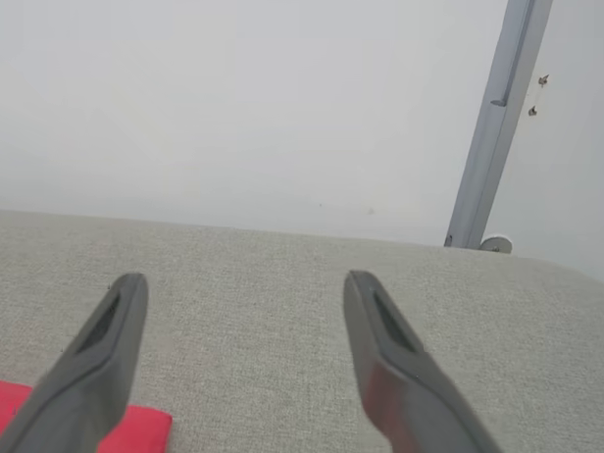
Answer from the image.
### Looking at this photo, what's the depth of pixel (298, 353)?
32.5 centimetres

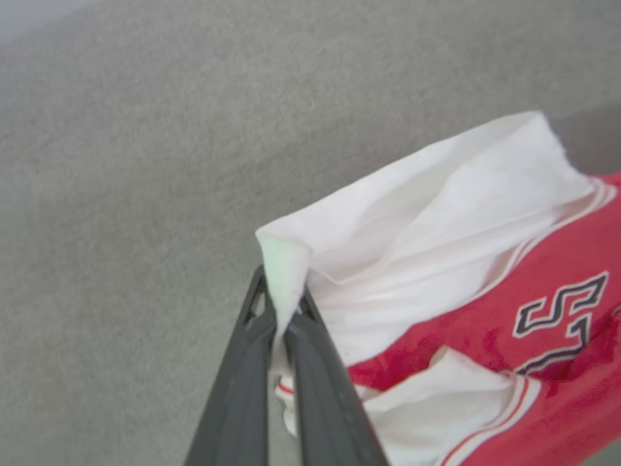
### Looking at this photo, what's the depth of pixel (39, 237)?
18.3 centimetres

